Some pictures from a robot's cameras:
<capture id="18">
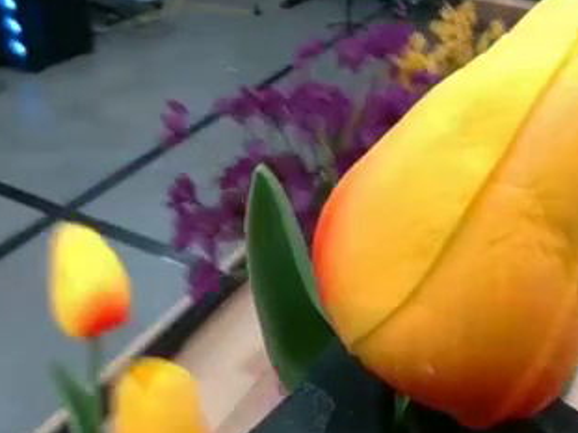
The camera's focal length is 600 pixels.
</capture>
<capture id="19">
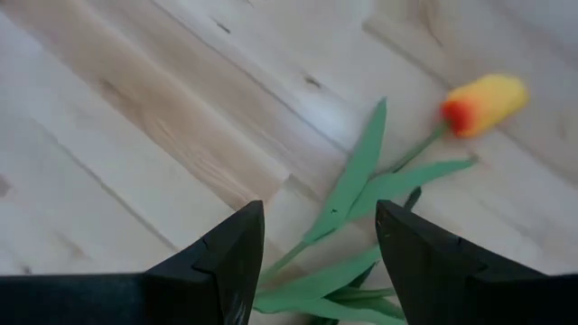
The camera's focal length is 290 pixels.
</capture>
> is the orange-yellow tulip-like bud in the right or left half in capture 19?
right
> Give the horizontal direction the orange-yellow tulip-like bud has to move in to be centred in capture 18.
right
